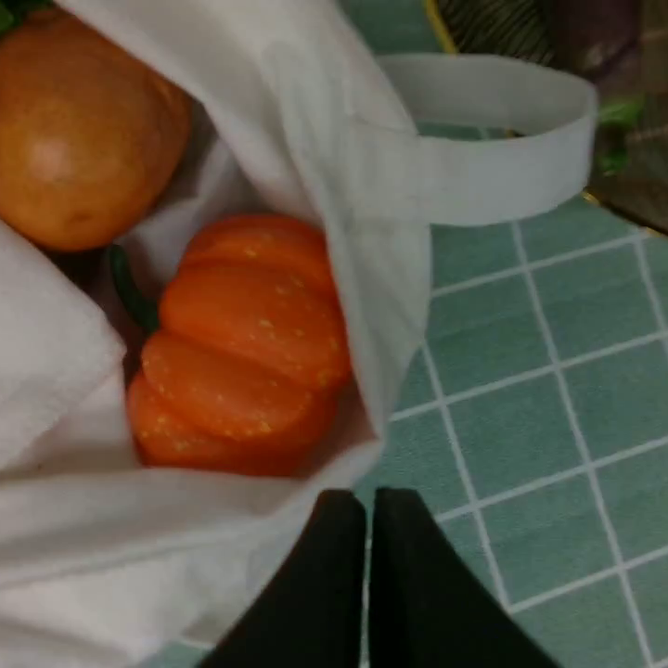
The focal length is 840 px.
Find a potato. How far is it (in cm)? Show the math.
Location: (66, 130)
Edge pixels: (3, 220), (125, 51)
Size in the image = sqrt((125 - 3)^2 + (220 - 51)^2) = 208 px
Real size: about 5.4 cm
Depth = focal length * real size / size in the image = 840 * 5.4 / 208 = 21.8 cm
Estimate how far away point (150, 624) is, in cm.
19.4
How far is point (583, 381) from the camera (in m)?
0.33
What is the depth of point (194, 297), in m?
0.22
